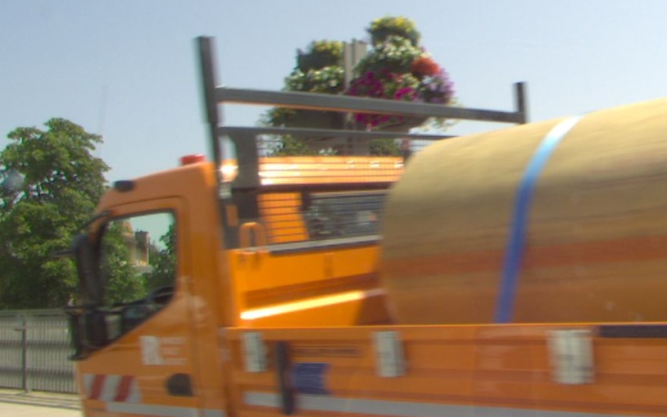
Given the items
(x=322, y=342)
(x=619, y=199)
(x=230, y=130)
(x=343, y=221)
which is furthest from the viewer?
(x=343, y=221)

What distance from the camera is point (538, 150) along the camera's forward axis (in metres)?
3.05

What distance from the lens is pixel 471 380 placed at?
2523mm

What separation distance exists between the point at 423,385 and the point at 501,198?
76 cm

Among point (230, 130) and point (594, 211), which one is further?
point (230, 130)

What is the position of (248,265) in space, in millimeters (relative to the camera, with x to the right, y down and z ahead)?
(-343, 233, 3519)

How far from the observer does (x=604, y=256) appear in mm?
2608

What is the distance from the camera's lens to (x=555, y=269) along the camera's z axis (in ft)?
9.04

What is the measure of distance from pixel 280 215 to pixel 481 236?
131cm

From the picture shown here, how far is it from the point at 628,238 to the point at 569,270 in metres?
0.24

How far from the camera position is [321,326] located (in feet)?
12.3

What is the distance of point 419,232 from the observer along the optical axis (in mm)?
3219

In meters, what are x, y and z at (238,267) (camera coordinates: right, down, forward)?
(-0.38, 0.24, 3.49)

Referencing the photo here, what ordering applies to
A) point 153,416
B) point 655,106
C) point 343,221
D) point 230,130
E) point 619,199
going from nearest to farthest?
1. point 619,199
2. point 655,106
3. point 230,130
4. point 343,221
5. point 153,416

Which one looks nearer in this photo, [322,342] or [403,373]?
[403,373]

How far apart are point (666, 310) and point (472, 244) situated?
30.7 inches

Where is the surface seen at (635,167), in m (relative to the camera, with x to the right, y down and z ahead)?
(1.02, -0.14, 2.63)

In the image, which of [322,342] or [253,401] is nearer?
[253,401]

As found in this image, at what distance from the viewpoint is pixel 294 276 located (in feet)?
12.0

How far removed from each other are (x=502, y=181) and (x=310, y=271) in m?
1.09

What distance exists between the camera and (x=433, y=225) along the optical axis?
10.4 feet

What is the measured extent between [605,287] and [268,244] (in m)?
1.67

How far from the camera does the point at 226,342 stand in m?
3.46
